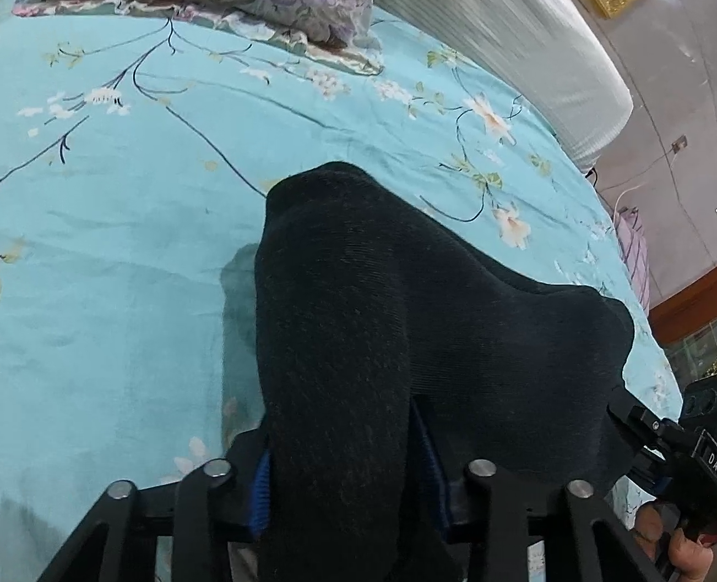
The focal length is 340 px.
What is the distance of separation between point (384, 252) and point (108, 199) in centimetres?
13.5

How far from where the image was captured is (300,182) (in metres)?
0.121

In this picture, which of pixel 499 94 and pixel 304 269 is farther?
pixel 499 94

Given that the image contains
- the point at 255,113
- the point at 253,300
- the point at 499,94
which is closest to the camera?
the point at 253,300

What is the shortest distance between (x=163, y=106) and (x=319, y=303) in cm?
18.5

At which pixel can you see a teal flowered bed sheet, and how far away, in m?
[81, 222], 0.117 m

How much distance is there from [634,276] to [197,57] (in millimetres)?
1798

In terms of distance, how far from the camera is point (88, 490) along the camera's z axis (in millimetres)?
77

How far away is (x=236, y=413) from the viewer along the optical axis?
0.401 feet

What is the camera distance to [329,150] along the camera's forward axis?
229mm

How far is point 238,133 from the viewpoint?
0.192 meters

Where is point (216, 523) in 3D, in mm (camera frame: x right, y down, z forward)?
(-30, 49, 55)

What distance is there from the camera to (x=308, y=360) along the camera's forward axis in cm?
9.1

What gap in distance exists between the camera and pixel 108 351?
104mm

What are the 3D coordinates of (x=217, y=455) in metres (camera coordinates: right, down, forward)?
(-0.055, 0.063, 0.113)

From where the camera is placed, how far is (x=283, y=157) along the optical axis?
0.202 m

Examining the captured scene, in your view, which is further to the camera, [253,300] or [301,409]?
[253,300]

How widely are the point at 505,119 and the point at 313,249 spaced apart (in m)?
0.567
